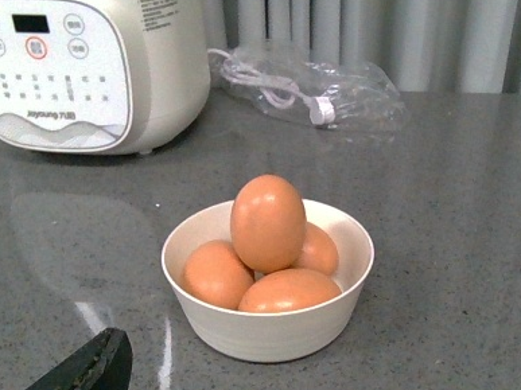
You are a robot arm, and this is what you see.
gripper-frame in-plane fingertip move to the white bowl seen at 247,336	left 0.032 m and down 0.115 m
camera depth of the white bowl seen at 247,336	0.270 m
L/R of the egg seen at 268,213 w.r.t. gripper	left
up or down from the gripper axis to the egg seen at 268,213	down
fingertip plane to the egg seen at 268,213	0.171 m
